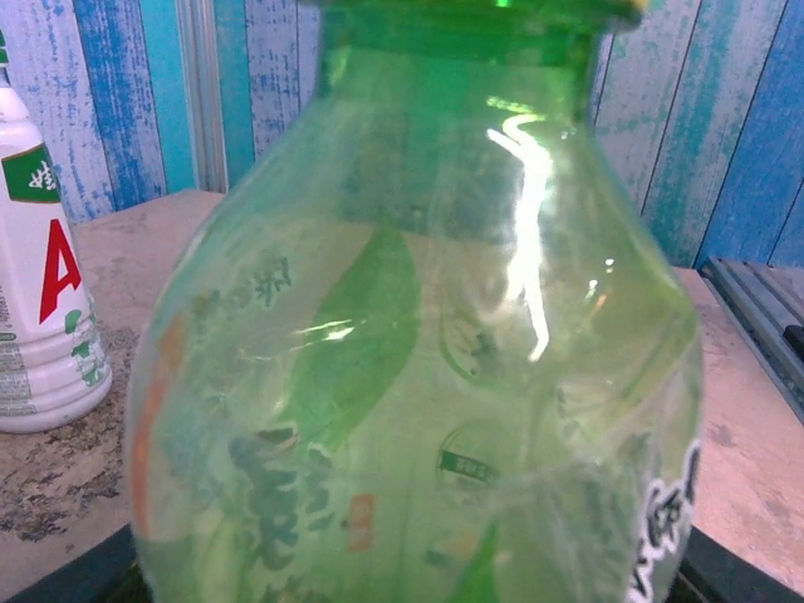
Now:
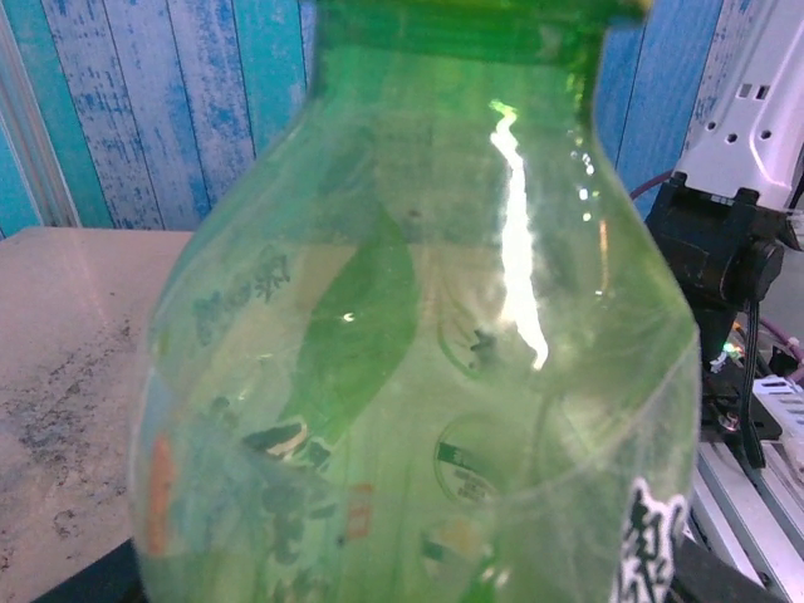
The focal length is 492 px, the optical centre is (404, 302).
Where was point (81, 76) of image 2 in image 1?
[261, 58]
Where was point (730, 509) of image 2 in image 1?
out of view
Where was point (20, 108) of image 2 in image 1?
[205, 82]
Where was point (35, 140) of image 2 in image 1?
[210, 111]
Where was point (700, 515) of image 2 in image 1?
out of view
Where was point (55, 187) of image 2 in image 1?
[216, 157]
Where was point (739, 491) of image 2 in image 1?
out of view
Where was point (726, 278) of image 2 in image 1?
moved
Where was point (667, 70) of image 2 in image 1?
out of view
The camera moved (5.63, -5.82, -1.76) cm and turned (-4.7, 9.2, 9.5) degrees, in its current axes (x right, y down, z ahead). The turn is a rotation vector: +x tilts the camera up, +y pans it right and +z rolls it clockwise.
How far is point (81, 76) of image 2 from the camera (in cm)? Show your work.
In image 1: (261, 58)
Lens distortion: small
Without the rotation = (261, 58) rotated by (4.7, -9.2, -9.5) degrees = (114, 23)
Disparity in y = 23 − 76 = -53 px
Pixels from centre = 23 − 302 = -279 px
Depth = (focal length × move down − pixels from centre × move ahead) ÷ disparity = (492 × (-5.82) − (-279) × (-1.76)) ÷ (-53) = (-2863.44 − 491.04) ÷ (-53) = -3354.48 ÷ (-53) = 63.3 cm
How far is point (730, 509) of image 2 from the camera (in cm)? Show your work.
In image 1: out of view, so can't triangulate
Depth ≈ 29.8 cm
